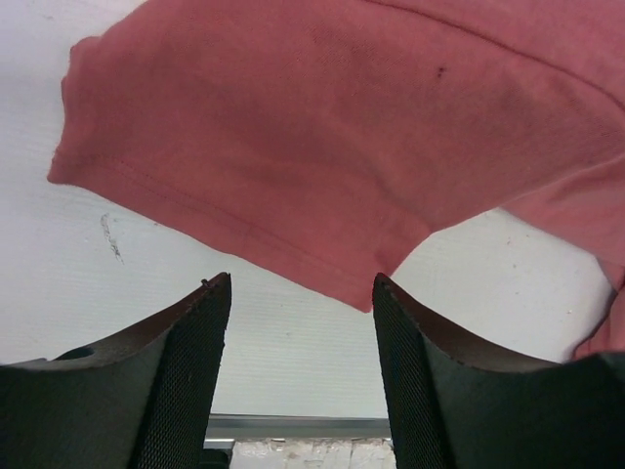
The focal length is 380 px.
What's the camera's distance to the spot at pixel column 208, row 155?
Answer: about 7.5 in
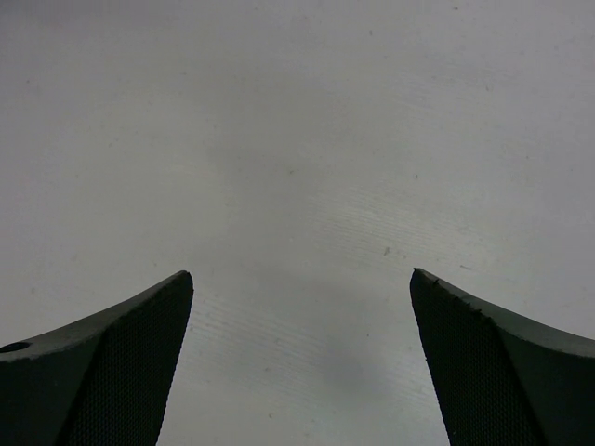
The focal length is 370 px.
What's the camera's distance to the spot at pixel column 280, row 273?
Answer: about 11.8 in
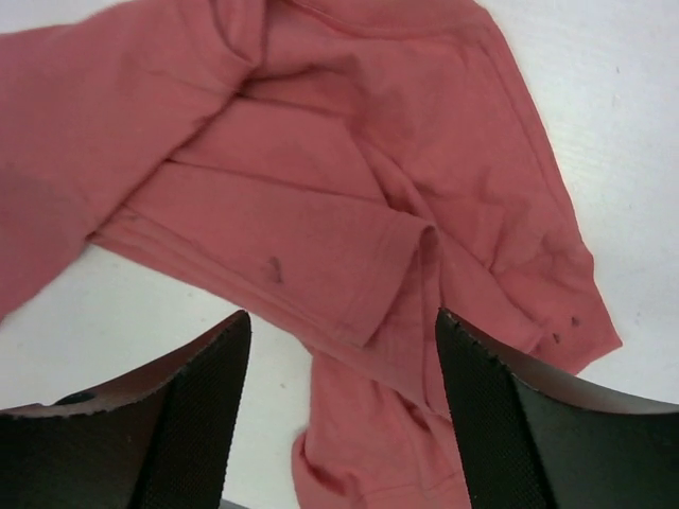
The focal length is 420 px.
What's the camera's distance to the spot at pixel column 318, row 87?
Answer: about 9.9 in
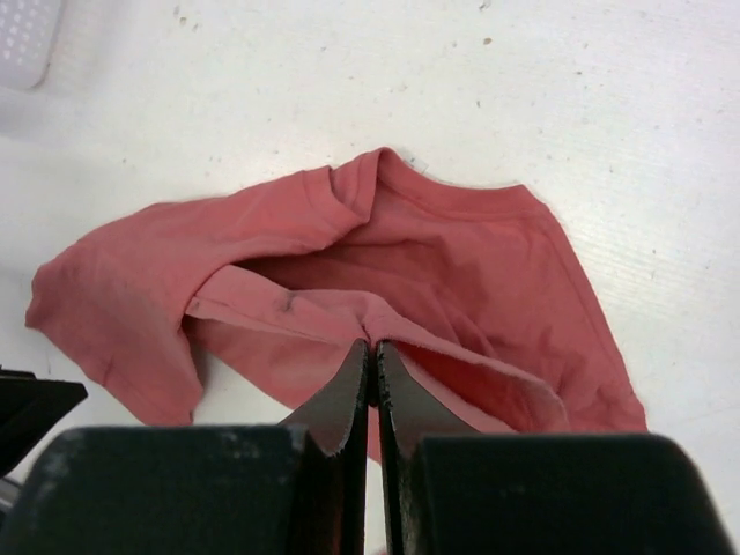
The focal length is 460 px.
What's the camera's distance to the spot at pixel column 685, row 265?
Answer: about 12.3 in
